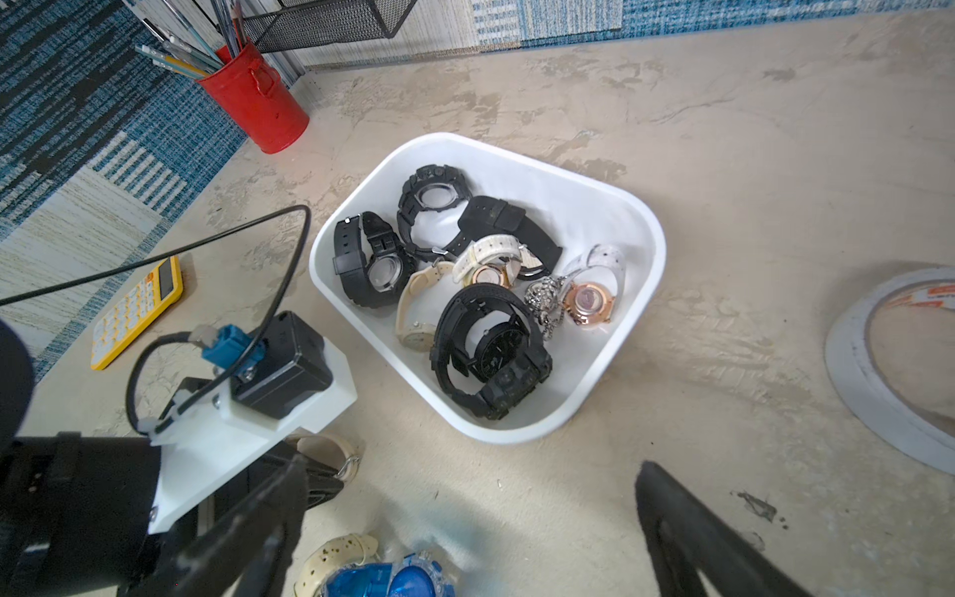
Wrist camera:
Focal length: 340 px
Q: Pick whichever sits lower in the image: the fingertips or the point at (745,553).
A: The point at (745,553).
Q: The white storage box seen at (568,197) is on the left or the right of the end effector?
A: Right.
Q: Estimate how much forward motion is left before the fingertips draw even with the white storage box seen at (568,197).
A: 182mm.
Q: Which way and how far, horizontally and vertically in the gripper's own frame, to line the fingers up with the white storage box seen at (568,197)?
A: Right by 67mm, up by 39mm.
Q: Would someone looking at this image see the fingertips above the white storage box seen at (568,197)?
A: No.
